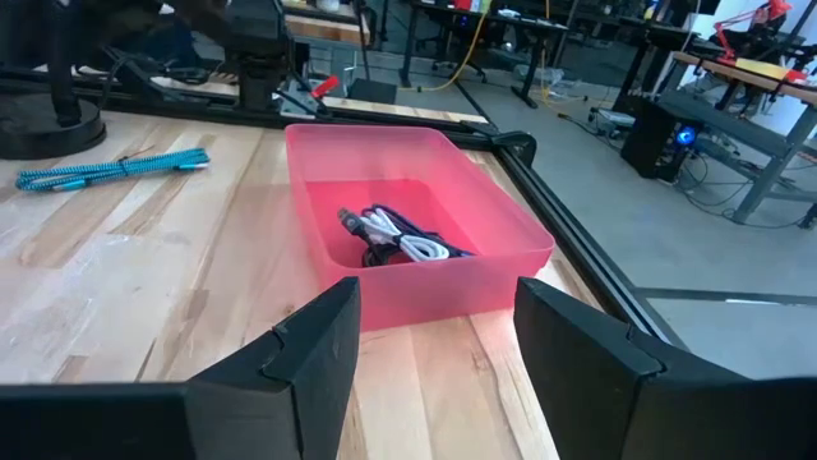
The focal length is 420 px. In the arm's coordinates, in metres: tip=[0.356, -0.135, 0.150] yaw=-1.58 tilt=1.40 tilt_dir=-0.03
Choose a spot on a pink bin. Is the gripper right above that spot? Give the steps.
Pink bin: at (361, 166)
Where the gripper would land: below the image
Gap right in the image ~ -0.051 m
Gap up in the image ~ 0.393 m
Image right, in the arm's axes = (cos(yaw), sin(yaw)) = (cos(-1.58), sin(-1.58)) = (-0.009, -1.000)
Image up, in the arm's axes = (-sin(yaw), cos(yaw)) = (1.000, -0.009)
Move = gap right * image right + gap up * image up = -0.051 * (-0.009, -1.000) + 0.393 * (1.000, -0.009) = (0.393, 0.047) m
Goal = tip + move = (0.356, -0.135) + (0.393, 0.047) = (0.749, -0.088) m
Distance to move = sqrt(0.393**2 + 0.047**2) = 0.396 m
Lined up (within 0.02 m)? 0.396 >= 0.02, so no
